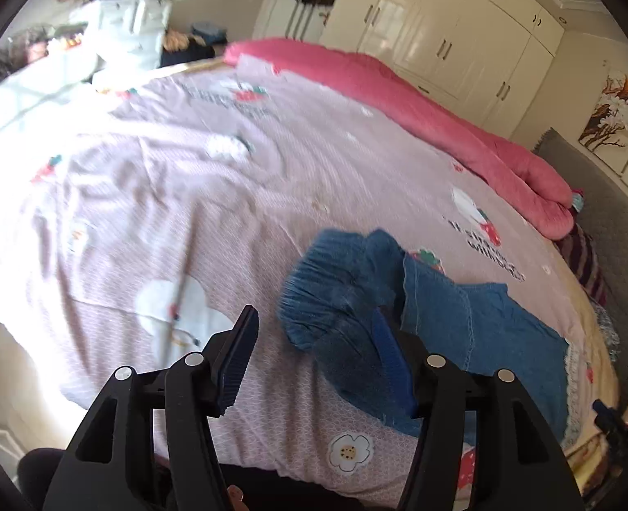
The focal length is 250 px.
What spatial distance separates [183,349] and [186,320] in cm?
2.1

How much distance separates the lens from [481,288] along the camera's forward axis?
0.828ft

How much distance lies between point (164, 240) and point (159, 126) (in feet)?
0.723

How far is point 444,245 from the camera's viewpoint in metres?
0.332

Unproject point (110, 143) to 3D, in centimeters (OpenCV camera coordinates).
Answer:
(-26.2, -14.3, 22.1)

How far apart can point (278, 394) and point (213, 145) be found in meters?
0.290

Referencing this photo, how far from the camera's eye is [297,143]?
0.367 m

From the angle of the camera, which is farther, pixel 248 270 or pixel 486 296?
pixel 486 296

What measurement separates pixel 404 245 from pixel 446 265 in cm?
7.0

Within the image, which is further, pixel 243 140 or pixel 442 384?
pixel 243 140

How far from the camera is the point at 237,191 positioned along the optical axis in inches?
9.93

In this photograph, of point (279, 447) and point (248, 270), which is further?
point (248, 270)

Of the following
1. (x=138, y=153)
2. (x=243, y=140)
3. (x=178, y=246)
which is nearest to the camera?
(x=178, y=246)

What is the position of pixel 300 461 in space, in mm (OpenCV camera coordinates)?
(-9, 135, 124)

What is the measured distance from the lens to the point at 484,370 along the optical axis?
182 millimetres

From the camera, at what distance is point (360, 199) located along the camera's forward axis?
0.328 m

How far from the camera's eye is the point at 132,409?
48mm

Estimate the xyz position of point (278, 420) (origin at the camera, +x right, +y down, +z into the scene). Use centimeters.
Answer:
(-2.3, 10.6, 13.7)

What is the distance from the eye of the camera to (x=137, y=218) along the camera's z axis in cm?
18.2

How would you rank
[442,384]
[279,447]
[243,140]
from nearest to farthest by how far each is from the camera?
[442,384] < [279,447] < [243,140]

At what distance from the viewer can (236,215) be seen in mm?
230

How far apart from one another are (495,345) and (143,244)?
34.8 cm

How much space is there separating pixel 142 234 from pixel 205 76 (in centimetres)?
57.5
